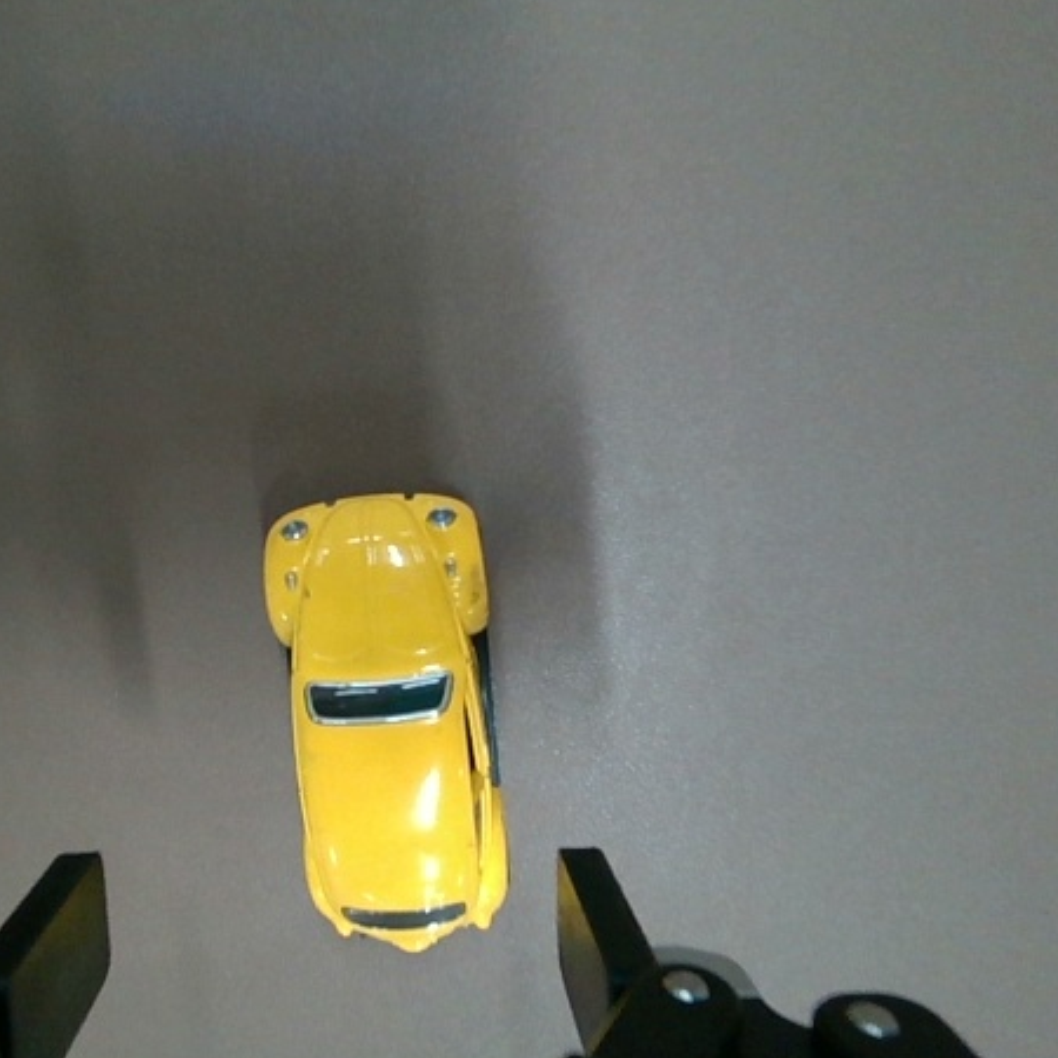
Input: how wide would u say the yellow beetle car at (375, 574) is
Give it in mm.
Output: About 41mm, judging by the image.
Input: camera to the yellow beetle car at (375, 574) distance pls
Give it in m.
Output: 0.181m.
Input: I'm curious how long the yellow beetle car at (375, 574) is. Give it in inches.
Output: 3.7in.
